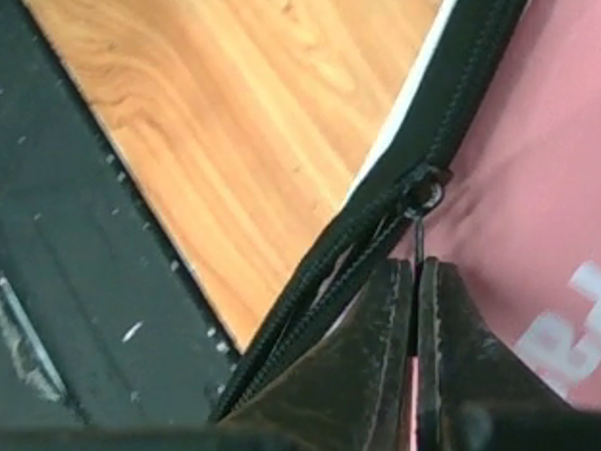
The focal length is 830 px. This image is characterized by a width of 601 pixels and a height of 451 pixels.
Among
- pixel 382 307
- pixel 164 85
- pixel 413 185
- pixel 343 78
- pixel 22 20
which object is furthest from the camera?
pixel 22 20

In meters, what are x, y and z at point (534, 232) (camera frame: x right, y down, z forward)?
(0.043, 0.001, 0.146)

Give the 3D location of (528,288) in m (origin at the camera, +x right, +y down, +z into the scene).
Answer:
(0.042, 0.011, 0.148)

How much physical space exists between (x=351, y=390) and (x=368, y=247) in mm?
63

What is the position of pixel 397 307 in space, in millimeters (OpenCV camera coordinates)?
(14, 12, 117)

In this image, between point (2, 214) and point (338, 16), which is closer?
point (338, 16)

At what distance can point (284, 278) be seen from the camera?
0.27m

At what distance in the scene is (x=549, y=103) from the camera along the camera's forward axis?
0.14m

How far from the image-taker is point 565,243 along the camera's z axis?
0.14 metres

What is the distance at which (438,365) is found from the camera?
0.309 feet

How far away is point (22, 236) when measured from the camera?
1.032 ft

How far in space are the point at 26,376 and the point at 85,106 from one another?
0.10 m

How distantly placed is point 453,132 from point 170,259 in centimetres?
16.0

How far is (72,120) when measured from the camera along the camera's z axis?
12.00 inches

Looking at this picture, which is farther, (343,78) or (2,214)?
(2,214)

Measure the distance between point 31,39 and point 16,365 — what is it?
0.386 feet

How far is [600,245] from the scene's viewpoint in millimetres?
143

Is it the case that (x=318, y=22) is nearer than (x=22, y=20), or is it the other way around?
(x=318, y=22)

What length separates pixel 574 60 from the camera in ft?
0.46

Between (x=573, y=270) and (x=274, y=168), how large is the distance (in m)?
0.14

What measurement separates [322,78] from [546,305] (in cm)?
13.1

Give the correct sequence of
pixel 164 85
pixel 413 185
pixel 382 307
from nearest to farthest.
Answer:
1. pixel 382 307
2. pixel 413 185
3. pixel 164 85

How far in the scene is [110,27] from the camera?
0.30m
